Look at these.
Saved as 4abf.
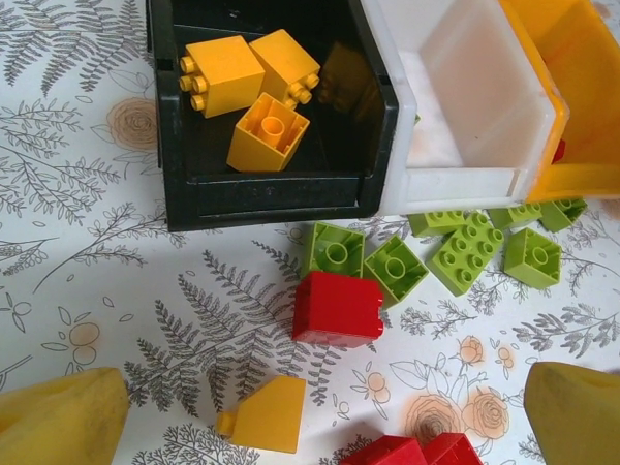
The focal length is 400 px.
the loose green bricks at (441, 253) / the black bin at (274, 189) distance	12.6 centimeters
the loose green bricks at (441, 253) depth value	26.8 centimeters
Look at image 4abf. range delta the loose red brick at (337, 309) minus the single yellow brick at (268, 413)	3.0 centimeters
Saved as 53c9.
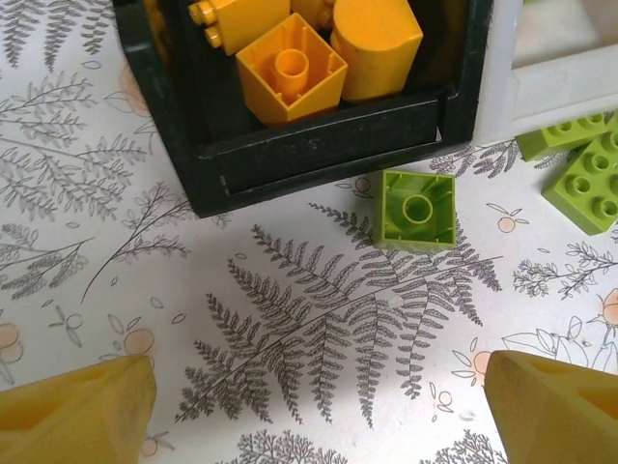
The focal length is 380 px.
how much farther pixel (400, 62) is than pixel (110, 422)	8.0 centimeters
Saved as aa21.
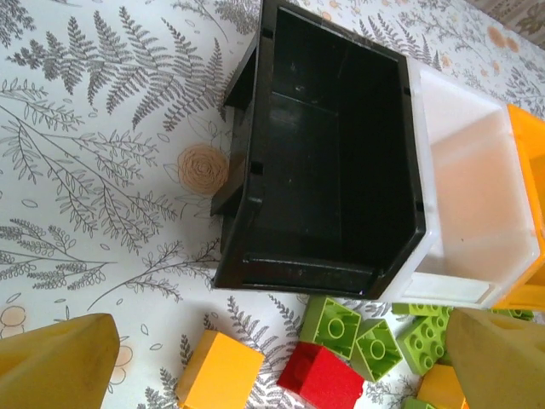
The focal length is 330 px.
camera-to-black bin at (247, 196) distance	16.2 centimeters
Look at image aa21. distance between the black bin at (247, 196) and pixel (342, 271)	9.0 centimeters
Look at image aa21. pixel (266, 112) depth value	18.1 centimeters
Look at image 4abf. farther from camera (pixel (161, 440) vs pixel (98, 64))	pixel (98, 64)
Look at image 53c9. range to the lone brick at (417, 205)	16.6 centimeters
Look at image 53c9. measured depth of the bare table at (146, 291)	17.0 centimeters
